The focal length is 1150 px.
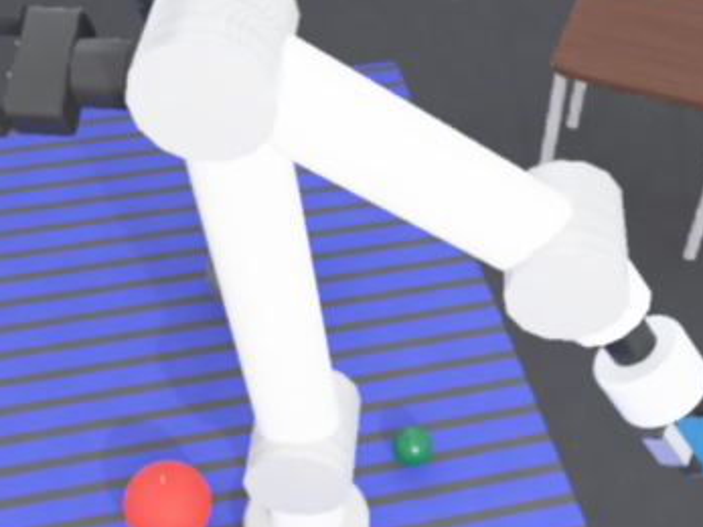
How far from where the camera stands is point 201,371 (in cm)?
128.2

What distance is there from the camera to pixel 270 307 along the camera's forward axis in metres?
0.846

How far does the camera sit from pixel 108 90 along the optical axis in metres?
0.994

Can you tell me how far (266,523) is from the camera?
3.632 ft

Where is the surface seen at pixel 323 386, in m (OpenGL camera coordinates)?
(-0.023, -0.100, -0.937)

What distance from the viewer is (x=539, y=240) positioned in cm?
81.7

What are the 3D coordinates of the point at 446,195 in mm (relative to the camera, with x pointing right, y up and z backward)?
(65, 46, -780)

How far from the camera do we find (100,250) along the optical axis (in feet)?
4.632

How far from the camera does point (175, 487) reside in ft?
3.569

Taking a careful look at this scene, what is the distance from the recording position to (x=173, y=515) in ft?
3.538

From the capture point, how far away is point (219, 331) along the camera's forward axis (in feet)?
4.341

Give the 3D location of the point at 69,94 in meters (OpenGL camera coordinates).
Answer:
(-0.242, 0.145, -1.002)
